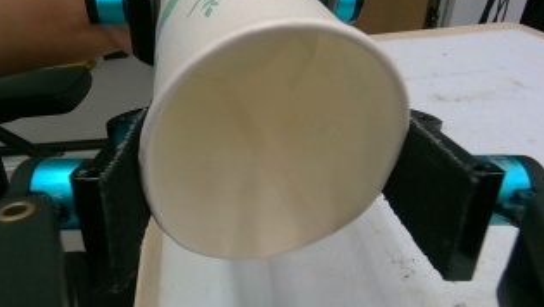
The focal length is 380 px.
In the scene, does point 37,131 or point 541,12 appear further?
point 37,131

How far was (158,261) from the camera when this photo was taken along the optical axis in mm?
233

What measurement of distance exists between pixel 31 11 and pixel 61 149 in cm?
129.8

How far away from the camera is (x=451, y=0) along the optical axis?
73.75 inches

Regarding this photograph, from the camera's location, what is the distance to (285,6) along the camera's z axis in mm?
76

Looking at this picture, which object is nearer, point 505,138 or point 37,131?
point 505,138

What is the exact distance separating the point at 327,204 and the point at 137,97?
1791 millimetres

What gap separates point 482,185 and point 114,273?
0.073m

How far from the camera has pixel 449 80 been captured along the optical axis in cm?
44.2

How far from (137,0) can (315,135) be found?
2.58 inches

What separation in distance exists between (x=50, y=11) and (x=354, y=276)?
0.288 m

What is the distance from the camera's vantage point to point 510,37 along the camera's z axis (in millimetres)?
559

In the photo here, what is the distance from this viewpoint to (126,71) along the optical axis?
79.91 inches

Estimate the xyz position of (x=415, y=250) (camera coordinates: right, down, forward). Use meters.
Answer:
(0.088, 0.060, 0.239)

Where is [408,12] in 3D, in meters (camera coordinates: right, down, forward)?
(0.662, -0.689, 1.894)

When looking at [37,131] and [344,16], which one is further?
[37,131]

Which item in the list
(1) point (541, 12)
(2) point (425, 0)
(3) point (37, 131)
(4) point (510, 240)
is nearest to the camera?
(4) point (510, 240)

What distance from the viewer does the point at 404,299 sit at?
0.211 m

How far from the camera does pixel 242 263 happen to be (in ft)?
0.761

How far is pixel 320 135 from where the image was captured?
0.092 m

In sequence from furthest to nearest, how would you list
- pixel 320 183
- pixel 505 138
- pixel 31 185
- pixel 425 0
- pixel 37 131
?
pixel 425 0 > pixel 37 131 > pixel 505 138 > pixel 320 183 > pixel 31 185

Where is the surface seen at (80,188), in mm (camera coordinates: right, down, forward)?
(-36, 7, 67)

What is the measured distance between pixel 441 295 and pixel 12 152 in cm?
163.8
